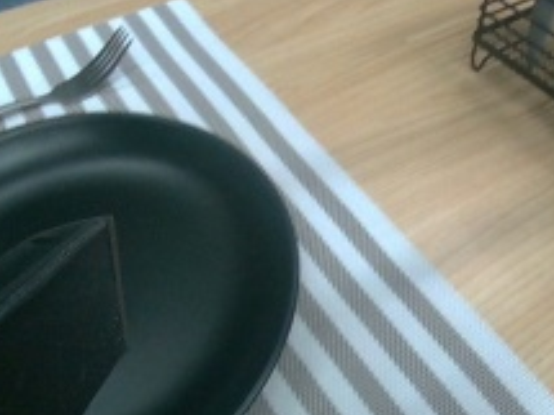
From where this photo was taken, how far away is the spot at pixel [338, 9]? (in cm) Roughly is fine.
43cm, roughly.
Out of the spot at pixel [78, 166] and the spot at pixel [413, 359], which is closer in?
It looks like the spot at pixel [413, 359] is nearer.
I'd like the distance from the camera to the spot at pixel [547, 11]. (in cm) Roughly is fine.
33cm from the camera.
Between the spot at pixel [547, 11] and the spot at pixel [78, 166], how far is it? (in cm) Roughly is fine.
Somewhere around 29cm.
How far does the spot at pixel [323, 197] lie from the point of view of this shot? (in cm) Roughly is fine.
It's about 31cm away.
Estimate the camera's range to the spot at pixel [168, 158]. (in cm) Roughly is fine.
Close to 31cm.
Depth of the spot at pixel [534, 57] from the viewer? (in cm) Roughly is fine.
It's roughly 37cm from the lens.
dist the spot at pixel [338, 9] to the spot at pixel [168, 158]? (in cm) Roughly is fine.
Estimated: 20cm.
